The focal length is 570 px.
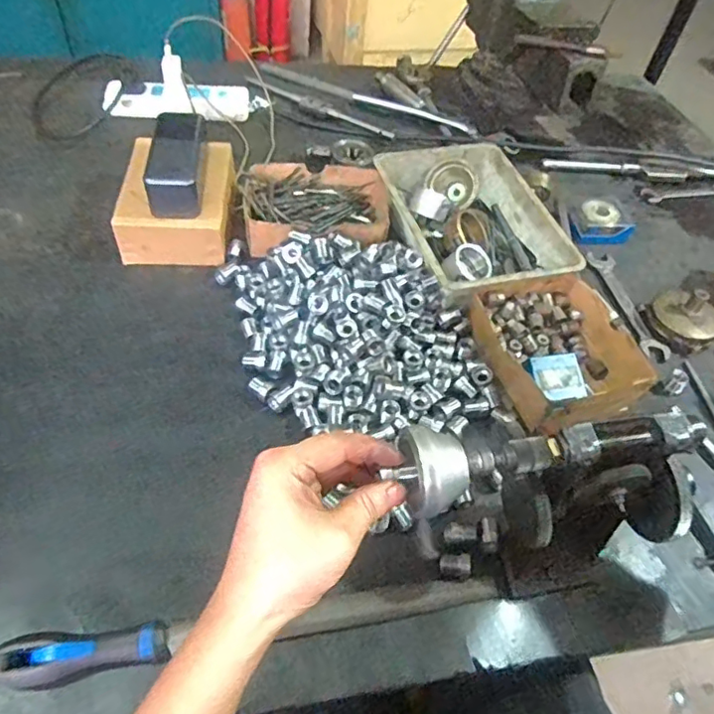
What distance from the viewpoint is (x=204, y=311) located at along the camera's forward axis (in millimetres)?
635

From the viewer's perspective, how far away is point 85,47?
2067 mm

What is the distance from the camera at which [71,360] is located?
0.569m

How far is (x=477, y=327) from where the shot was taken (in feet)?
1.977

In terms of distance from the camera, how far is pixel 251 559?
0.944ft

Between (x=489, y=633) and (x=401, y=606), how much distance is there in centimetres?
7.0

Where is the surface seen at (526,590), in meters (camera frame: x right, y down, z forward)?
(0.136, 0.187, 0.460)

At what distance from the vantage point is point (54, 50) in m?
2.045

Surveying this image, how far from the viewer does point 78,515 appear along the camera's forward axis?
1.521 feet

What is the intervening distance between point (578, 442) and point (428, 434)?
98mm

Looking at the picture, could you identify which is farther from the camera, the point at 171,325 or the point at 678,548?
the point at 171,325

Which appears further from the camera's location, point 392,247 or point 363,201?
point 363,201

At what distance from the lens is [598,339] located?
61.9cm

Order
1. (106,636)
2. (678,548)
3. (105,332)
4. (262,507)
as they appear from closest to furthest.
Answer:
(262,507) → (106,636) → (678,548) → (105,332)

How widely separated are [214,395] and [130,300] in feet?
0.565

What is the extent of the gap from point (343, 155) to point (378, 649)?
2.072 ft

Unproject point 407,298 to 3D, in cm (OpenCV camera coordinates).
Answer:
(5.5, -6.3, 61.9)

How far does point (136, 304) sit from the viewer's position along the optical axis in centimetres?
63.5

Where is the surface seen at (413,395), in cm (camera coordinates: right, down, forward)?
(5.5, 3.8, 55.7)

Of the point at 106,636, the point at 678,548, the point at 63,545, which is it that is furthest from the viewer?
the point at 678,548

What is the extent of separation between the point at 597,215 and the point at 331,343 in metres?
0.428

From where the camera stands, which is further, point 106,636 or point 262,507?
point 106,636

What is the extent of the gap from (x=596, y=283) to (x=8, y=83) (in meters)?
0.900
